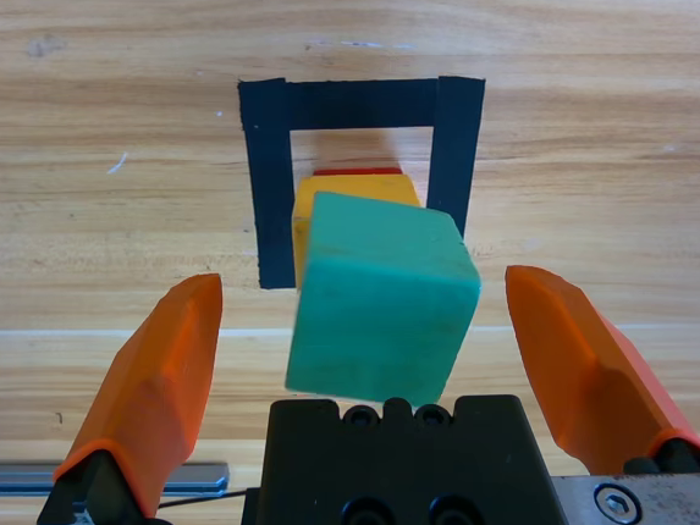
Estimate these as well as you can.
the spot at pixel 315,246 camera range: 11 cm
farther from camera (the spot at pixel 549,391 vs the spot at pixel 313,408): the spot at pixel 549,391
the spot at pixel 567,337 camera range: 11 cm
